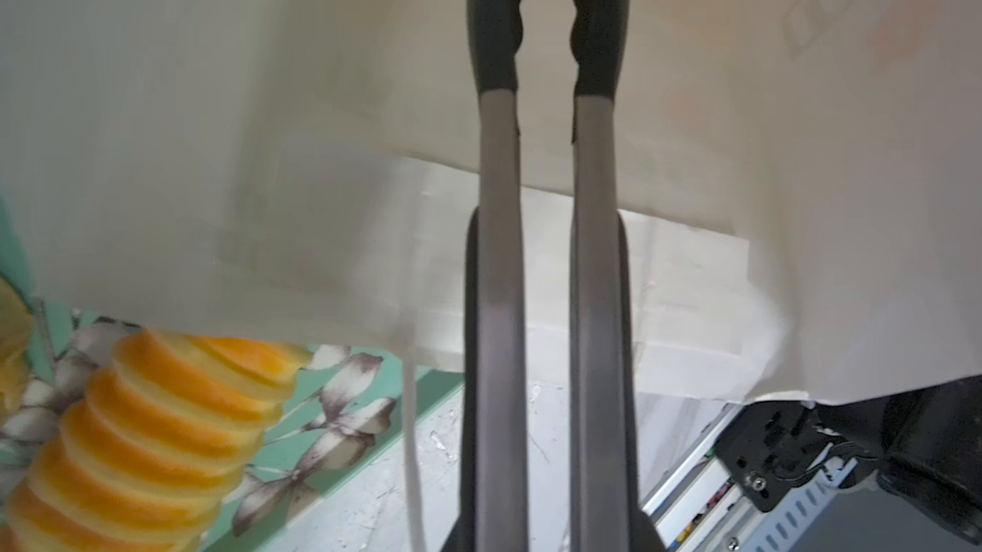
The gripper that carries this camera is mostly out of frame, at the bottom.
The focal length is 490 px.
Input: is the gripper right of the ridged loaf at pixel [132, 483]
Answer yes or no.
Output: yes
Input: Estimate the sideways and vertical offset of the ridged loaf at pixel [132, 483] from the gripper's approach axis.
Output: left: 6.1 inches, down: 2.4 inches
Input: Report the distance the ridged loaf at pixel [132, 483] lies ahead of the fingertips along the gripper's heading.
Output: 2.7 inches
